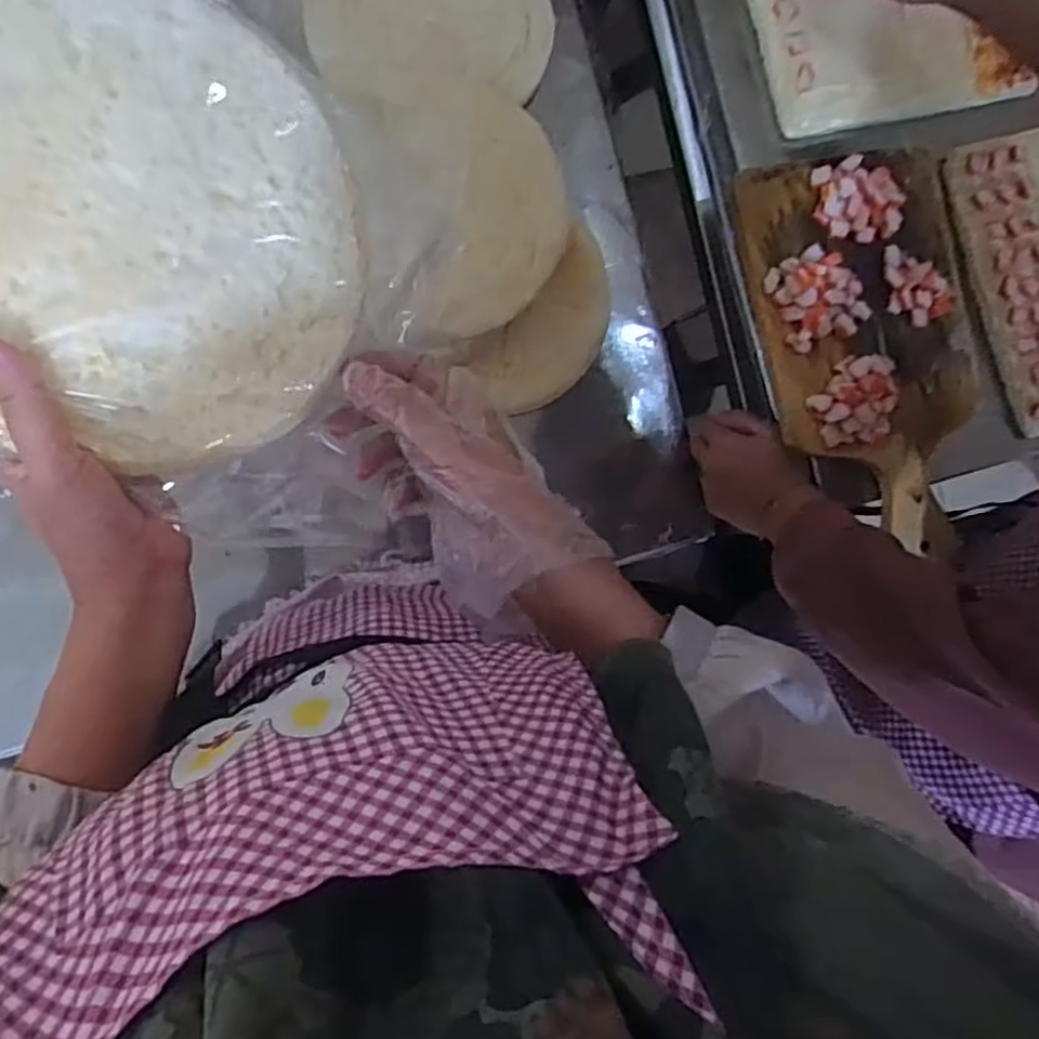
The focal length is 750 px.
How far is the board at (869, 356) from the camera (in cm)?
59.5
